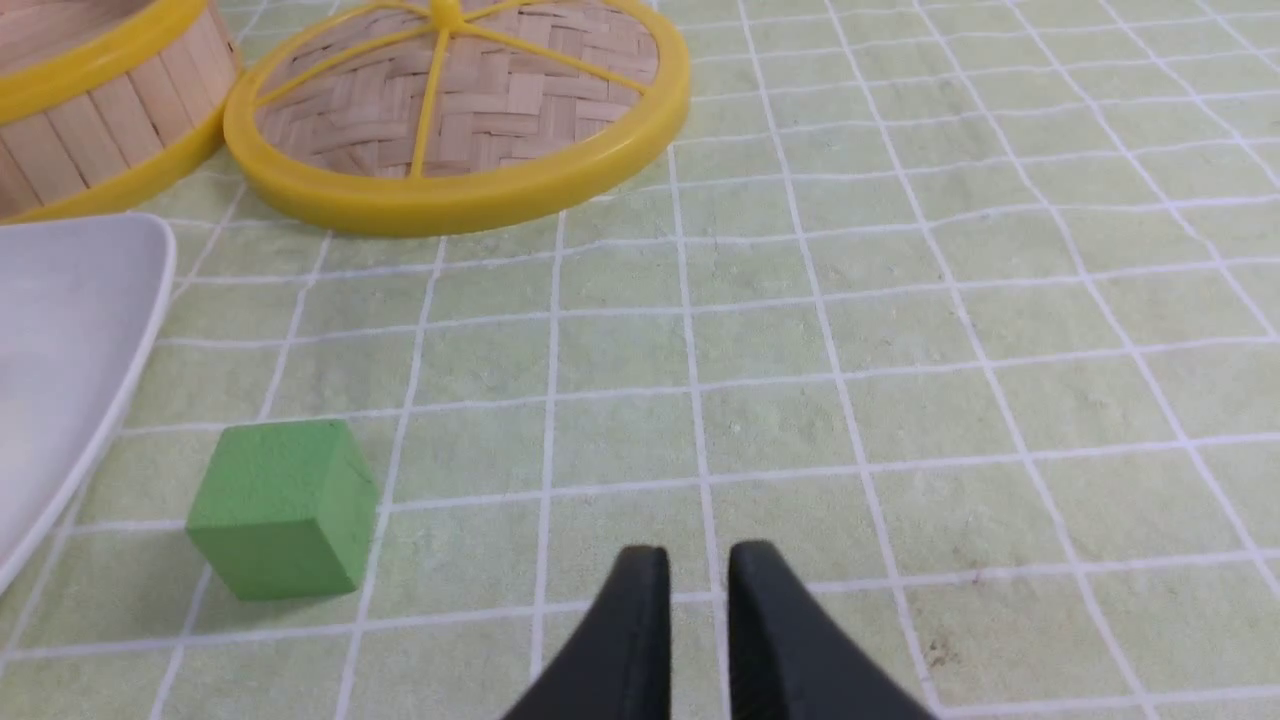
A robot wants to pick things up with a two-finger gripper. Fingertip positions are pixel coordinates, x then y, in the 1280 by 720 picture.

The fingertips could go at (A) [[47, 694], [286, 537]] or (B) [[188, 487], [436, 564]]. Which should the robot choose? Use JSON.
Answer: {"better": "B", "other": "finger_hits_object"}

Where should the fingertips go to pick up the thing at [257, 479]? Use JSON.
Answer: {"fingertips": [[191, 607], [396, 459]]}

